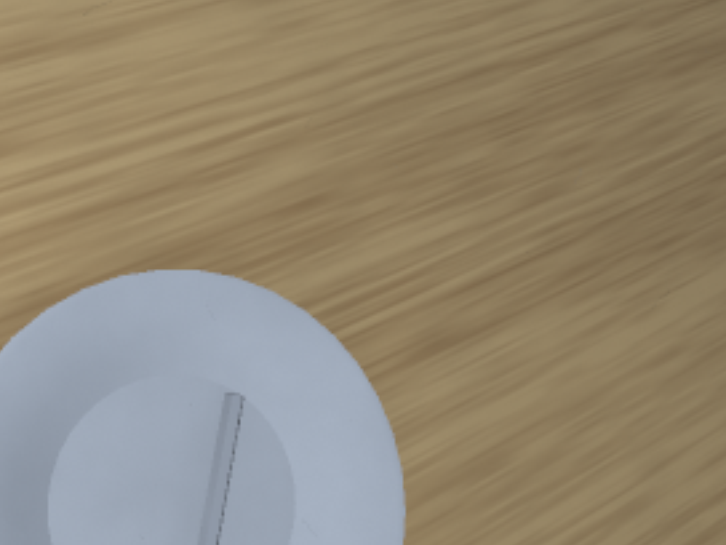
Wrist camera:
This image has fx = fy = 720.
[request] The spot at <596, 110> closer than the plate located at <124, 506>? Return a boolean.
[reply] false
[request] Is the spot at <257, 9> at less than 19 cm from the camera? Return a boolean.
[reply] false
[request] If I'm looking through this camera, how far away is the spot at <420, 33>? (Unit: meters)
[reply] approx. 0.345 m
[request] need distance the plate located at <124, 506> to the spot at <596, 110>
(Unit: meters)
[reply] approx. 0.286 m
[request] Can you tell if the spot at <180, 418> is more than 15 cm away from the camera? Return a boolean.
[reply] true
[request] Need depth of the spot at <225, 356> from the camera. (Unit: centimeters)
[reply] approx. 25.7 cm
